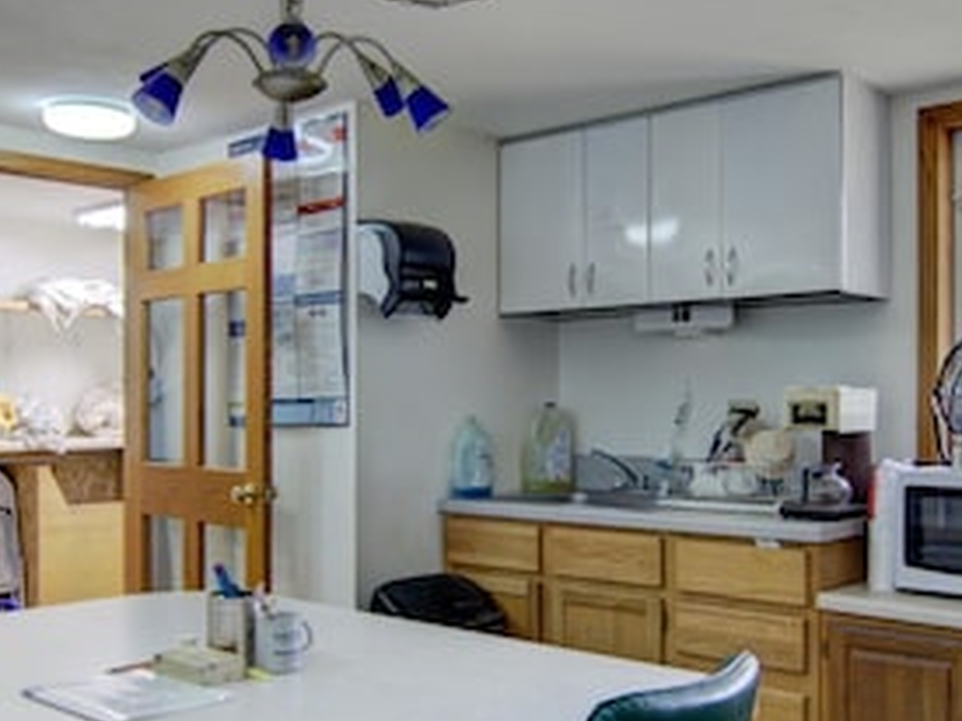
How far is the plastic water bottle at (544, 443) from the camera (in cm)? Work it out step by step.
Opposite edges: (552, 401), (542, 496)
Actual span ≈ 35.0 cm
Span in pixels = √((552 - 542)² + (496 - 401)²) = 96 px
Focal length ≈ 1180 px
Distance from the camera = focal length × actual span / span in pixels = 1180 × 35.0 / 96 = 430.2 cm
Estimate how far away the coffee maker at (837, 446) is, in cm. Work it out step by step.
Opposite edges: (831, 384), (831, 507)
Actual span ≈ 36.5 cm
Span in pixels = 507 - 384 = 123 px
Distance from the camera = focal length × actual span / span in pixels = 1180 × 36.5 / 123 = 350.2 cm
